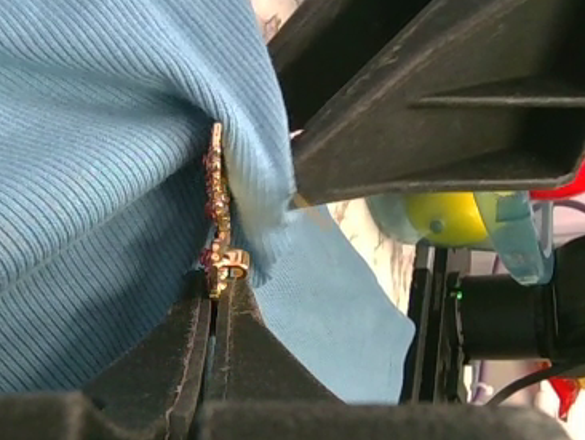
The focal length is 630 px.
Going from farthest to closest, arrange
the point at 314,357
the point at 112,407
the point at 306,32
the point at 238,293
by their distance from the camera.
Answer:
the point at 314,357 → the point at 306,32 → the point at 238,293 → the point at 112,407

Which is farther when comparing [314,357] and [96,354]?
[314,357]

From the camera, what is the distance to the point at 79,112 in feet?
0.401

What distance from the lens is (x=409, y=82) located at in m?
0.133

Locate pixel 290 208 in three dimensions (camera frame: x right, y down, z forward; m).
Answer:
(-0.001, -0.003, 0.140)

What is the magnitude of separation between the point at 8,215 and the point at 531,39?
11.7 centimetres

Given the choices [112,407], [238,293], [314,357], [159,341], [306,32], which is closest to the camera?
[112,407]

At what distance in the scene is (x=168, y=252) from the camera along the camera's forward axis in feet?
0.492

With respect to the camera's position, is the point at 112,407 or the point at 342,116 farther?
the point at 342,116

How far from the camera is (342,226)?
31.4cm

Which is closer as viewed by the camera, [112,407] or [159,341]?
[112,407]

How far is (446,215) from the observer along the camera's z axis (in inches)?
13.51

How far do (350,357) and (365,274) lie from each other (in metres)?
0.049

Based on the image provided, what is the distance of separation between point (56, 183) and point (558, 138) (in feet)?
0.398

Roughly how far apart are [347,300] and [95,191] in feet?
0.658

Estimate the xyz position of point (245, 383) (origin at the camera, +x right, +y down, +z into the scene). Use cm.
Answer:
(-0.6, 2.2, 8.3)

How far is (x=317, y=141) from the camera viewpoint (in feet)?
0.434

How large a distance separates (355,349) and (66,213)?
0.709 feet

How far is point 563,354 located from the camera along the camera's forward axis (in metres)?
0.422

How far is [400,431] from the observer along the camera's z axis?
0.110ft

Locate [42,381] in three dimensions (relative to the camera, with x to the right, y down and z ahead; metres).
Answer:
(-0.053, 0.034, 0.129)

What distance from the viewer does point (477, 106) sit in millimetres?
147

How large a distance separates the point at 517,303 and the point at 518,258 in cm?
14.5
